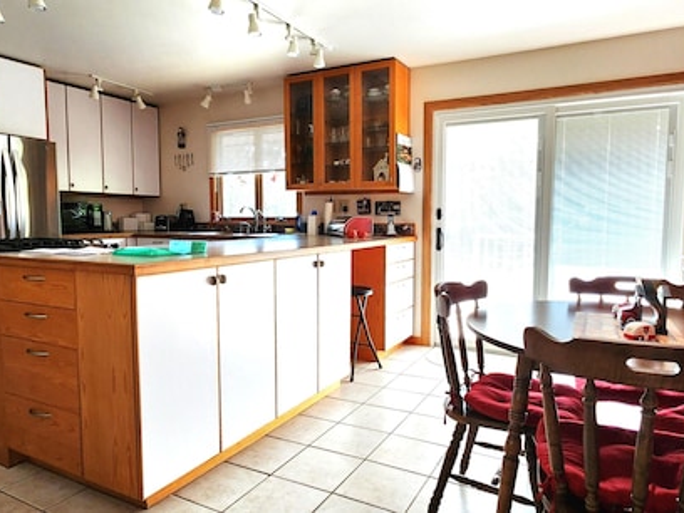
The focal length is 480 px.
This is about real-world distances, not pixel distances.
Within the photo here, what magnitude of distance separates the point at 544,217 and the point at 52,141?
4175 mm

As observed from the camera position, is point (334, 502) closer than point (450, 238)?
Yes

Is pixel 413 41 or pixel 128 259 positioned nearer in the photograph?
pixel 128 259

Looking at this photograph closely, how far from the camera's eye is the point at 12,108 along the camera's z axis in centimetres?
384

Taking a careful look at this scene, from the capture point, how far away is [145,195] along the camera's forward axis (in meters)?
5.30

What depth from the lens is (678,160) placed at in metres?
3.18

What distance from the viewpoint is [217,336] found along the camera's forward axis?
2051 millimetres

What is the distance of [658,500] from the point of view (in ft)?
3.40

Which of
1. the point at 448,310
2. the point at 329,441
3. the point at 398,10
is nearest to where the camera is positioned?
the point at 448,310

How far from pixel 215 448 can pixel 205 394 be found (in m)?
0.26

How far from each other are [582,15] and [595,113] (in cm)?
75

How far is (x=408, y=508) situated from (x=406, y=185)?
262 cm

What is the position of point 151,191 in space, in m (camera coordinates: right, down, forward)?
(-2.09, -0.71, 5.34)

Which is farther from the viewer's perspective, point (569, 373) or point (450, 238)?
point (450, 238)

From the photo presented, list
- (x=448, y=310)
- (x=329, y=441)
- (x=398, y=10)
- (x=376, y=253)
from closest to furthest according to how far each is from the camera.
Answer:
(x=448, y=310) → (x=329, y=441) → (x=398, y=10) → (x=376, y=253)

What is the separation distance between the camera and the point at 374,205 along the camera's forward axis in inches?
164

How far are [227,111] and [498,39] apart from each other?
2770 mm

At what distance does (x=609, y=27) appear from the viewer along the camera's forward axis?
308 centimetres

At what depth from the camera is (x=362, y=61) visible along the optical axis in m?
3.83

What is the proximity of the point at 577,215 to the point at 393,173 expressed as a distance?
4.65 ft

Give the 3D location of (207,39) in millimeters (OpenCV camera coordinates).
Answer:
(-946, -1528, 3394)

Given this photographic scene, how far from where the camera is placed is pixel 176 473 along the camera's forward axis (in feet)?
6.27

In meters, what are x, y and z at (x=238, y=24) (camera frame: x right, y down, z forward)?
(-0.67, -1.51, 3.13)
